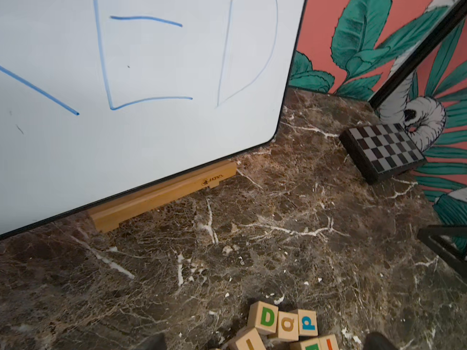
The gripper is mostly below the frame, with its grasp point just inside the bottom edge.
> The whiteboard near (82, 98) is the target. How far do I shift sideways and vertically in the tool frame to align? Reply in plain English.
Aligning the claw with the whiteboard near (82, 98) in gripper coordinates takes 6 inches to the left and 3 inches up.
